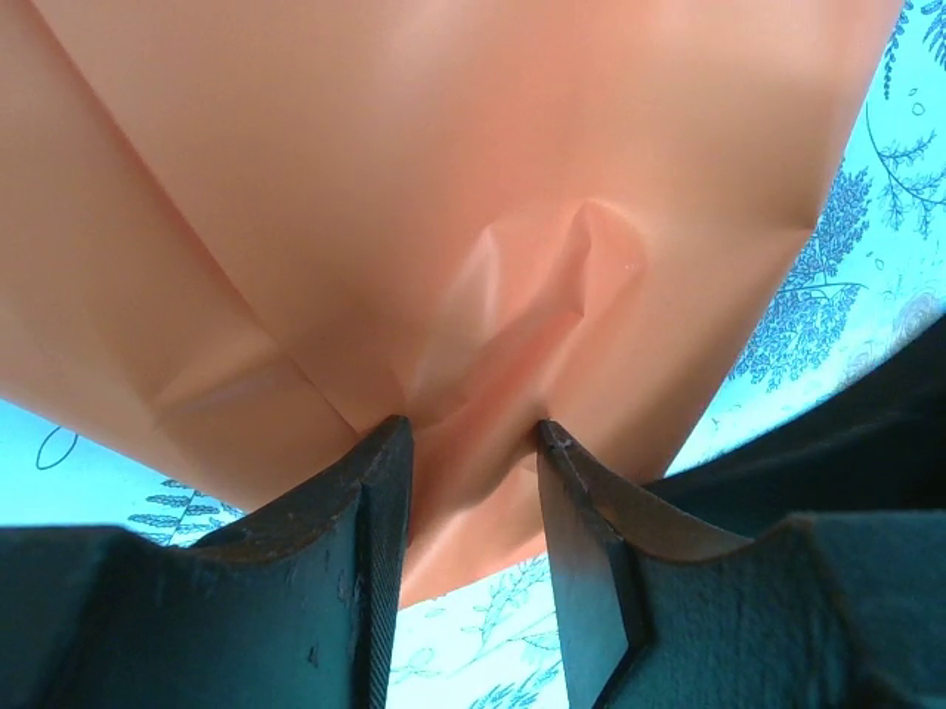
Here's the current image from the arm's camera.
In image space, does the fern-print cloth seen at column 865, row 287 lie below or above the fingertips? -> above
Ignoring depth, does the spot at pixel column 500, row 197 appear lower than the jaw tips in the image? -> no
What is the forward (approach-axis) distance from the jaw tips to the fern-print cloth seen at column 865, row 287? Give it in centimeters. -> 9.6cm
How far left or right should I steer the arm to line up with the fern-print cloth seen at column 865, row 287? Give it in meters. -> 0.163m right
